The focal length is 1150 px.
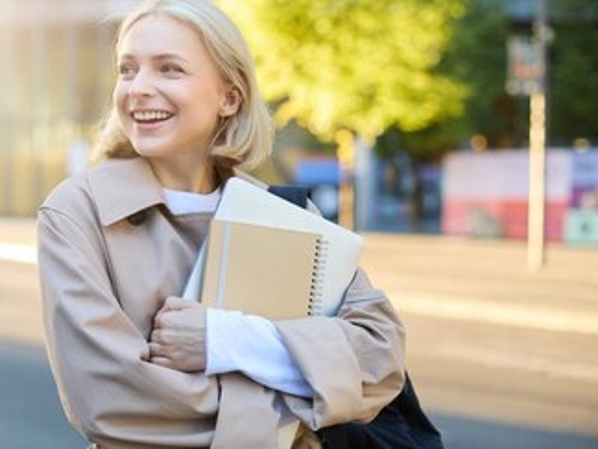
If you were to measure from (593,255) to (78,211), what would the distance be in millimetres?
20289

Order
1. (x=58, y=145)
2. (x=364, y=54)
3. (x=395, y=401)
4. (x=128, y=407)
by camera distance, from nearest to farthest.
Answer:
(x=128, y=407), (x=395, y=401), (x=364, y=54), (x=58, y=145)

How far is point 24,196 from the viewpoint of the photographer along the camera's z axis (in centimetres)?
4354

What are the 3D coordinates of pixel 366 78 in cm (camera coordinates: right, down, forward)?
(136, -295, 2333)

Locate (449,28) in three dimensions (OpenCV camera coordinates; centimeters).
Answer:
(317, -412, 2442)

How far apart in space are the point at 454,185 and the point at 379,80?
6.42 m

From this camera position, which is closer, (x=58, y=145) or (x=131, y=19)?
(x=131, y=19)

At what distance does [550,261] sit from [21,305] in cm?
996

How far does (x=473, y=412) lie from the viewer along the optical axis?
7.30 m

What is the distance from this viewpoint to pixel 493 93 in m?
35.6

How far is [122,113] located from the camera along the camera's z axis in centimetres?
209

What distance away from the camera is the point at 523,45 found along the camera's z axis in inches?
835

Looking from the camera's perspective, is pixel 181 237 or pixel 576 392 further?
pixel 576 392

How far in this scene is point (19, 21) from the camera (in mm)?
45791

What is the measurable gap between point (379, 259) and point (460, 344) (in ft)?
34.1

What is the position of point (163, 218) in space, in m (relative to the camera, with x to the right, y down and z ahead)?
(-0.24, -0.01, 2.00)

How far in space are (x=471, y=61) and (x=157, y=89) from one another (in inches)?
1322

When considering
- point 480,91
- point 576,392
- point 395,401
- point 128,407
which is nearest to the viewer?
point 128,407

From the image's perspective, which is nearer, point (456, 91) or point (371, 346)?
point (371, 346)

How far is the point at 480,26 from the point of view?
3317 centimetres

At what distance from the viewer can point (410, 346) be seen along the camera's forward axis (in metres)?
10.1

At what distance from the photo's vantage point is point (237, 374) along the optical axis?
193 centimetres

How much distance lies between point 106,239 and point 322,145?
36.3 metres
